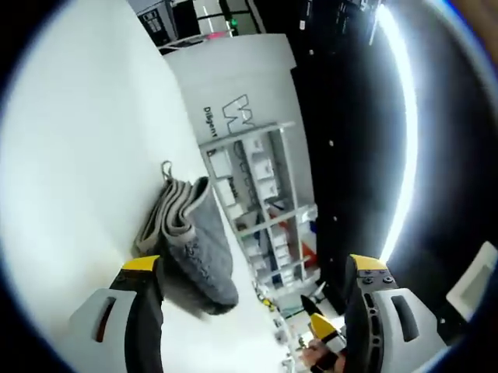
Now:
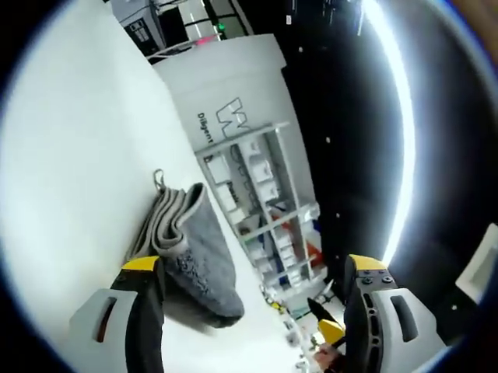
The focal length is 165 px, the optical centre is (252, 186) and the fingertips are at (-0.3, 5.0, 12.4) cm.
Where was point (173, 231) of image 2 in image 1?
[180, 220]
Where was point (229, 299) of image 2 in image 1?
[226, 287]
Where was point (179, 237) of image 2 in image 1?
[187, 225]
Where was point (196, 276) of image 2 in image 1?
[200, 262]
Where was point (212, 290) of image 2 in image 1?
[213, 276]
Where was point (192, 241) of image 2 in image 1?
[198, 230]
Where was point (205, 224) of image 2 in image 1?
[209, 216]
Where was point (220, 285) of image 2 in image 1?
[219, 273]
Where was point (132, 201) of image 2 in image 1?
[140, 192]
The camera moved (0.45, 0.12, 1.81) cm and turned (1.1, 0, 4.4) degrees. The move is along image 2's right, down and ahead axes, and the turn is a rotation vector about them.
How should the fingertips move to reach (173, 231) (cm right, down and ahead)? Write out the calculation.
In image 1: (180, 220)
Lens distortion: too large to triangulate
Depth ≈ 14.7 cm
Right of the camera ≈ -7.9 cm
Down from the camera ≈ 4.6 cm
From the fingertips = (right, down, depth) − fingertips = (-7.9, 4.6, 14.7) − (-0.3, 5.0, 12.4) = (-7.6, -0.4, 2.3) cm
Would closing now pinch that exact spot? no
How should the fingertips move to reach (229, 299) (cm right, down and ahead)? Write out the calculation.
In image 1: (226, 287)
Lens distortion: too large to triangulate
Depth ≈ 16.4 cm
Right of the camera ≈ -2.8 cm
Down from the camera ≈ 13.7 cm
From the fingertips = (right, down, depth) − fingertips = (-2.8, 13.7, 16.4) − (-0.3, 5.0, 12.4) = (-2.5, 8.7, 4.0) cm
Would closing now pinch that exact spot? no
